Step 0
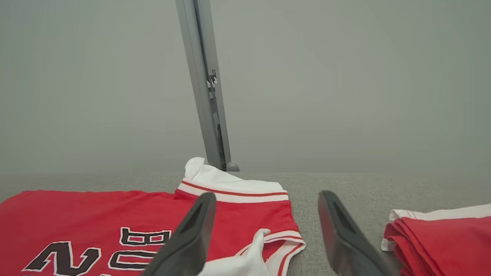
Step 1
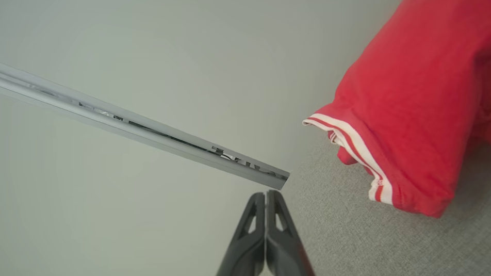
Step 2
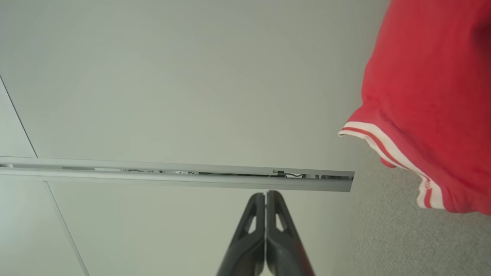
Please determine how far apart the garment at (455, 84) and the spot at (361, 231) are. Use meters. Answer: It comes to 0.295 m.
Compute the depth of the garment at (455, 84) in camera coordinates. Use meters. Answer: Maybe 0.121 m.
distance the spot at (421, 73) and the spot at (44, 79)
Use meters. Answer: Roughly 0.889 m in a straight line.
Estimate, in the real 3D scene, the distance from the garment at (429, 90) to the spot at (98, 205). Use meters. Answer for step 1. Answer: approx 0.927 m
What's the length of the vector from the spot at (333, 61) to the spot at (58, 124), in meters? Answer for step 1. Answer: About 0.753 m.
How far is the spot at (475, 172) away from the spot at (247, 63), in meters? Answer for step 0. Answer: Around 0.642 m, point to point.
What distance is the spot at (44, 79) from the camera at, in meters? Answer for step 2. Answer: Looks like 0.744 m.
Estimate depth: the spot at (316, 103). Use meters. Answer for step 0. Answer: 0.637 m.
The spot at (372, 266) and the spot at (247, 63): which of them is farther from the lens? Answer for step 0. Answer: I'd go with the spot at (247, 63).
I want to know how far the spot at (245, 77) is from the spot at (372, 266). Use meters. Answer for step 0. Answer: I'd say 0.623 m.
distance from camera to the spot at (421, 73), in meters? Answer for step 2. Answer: It's about 0.149 m away.
